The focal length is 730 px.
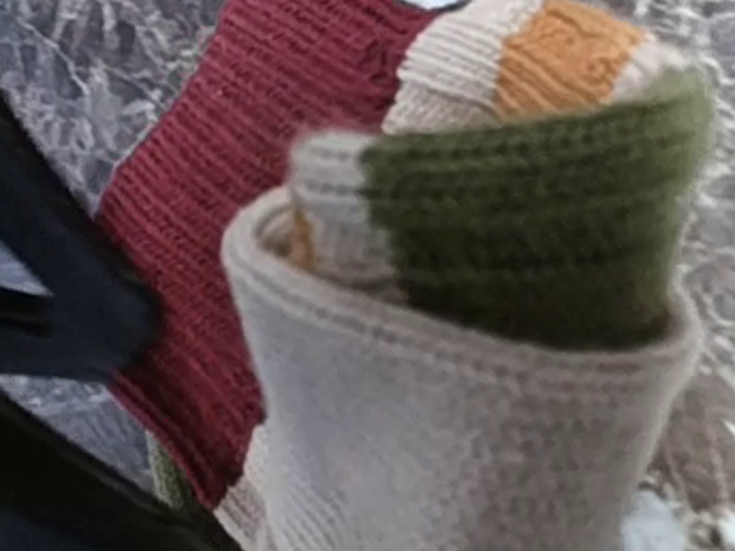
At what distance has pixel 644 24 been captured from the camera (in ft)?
0.267

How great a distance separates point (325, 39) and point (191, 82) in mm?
25

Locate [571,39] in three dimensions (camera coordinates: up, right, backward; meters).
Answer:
(0.025, 0.021, -0.071)

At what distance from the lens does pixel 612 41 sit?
0.069 metres

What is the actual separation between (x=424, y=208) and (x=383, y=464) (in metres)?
0.022

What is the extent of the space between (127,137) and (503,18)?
69 millimetres

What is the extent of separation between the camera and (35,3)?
133 millimetres

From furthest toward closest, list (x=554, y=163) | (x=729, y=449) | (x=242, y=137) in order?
(x=242, y=137) > (x=729, y=449) > (x=554, y=163)

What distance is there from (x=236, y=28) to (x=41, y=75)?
53mm

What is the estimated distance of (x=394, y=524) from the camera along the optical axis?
0.203ft

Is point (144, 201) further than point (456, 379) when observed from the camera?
Yes

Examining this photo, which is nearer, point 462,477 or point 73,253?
point 462,477

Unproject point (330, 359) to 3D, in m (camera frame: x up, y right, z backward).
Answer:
(-0.007, -0.003, -0.061)

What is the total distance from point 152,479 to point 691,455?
0.288 ft

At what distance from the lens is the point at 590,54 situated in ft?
0.227

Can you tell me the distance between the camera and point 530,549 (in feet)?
0.191

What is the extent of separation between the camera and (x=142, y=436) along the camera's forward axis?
0.122 meters

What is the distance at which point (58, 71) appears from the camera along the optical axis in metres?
0.129

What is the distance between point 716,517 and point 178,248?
8.2cm

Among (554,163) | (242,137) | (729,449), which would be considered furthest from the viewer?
(242,137)

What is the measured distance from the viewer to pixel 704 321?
3.16 inches

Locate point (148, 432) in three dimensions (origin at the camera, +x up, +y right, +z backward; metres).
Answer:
(-0.025, -0.035, -0.112)

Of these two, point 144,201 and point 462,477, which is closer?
point 462,477
